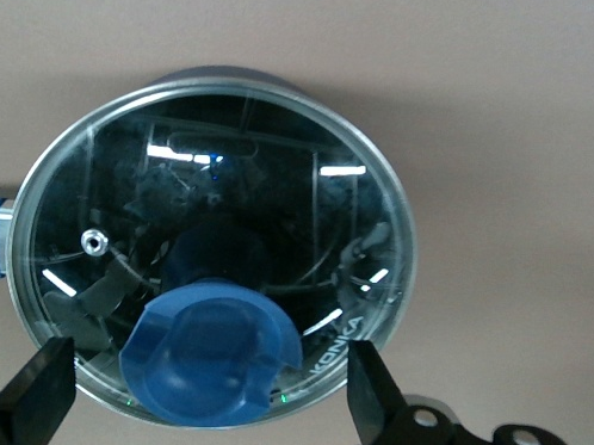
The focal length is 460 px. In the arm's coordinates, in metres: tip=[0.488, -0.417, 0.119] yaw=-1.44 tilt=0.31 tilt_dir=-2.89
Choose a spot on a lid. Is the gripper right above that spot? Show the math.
Lid: at (215, 239)
Where the gripper would land: (213, 348)
Offset right in the image ≈ 0.001 m
Offset up in the image ≈ 0.024 m
Image right, in the arm's axes = (cos(yaw), sin(yaw)) = (cos(-1.44), sin(-1.44)) = (0.130, -0.991)
Image up, in the arm's axes = (-sin(yaw), cos(yaw)) = (0.991, 0.130)
Move = offset right · image right + offset up · image up = 0.001 · (0.130, -0.991) + 0.024 · (0.991, 0.130) = (0.024, 0.002) m
New position = tip + move = (0.488, -0.417) + (0.024, 0.002) = (0.512, -0.415) m
Length of the move = √(0.024² + 0.002²) = 0.024 m
Lined up (within 0.02 m)? 0.024 ≥ 0.02, so no
